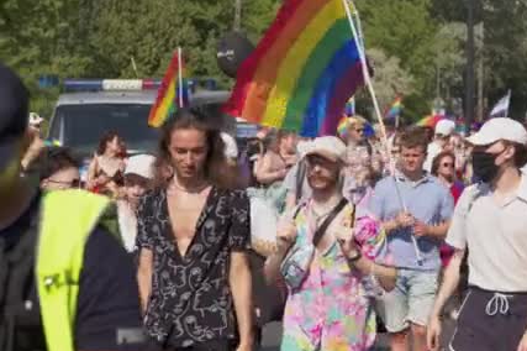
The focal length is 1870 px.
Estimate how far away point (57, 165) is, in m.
8.547
